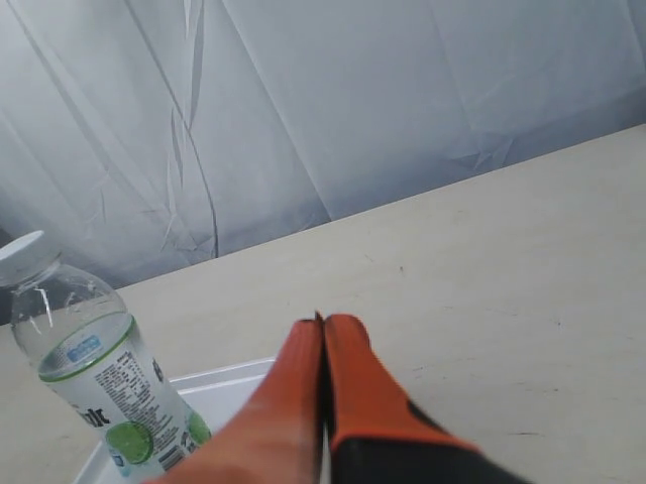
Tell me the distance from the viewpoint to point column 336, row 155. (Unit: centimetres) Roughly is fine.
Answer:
74
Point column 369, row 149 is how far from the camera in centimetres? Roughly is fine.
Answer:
73
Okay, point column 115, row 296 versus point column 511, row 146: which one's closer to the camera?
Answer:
point column 115, row 296
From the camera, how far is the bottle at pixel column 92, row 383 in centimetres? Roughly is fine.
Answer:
33
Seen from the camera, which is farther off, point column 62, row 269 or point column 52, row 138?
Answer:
point column 52, row 138
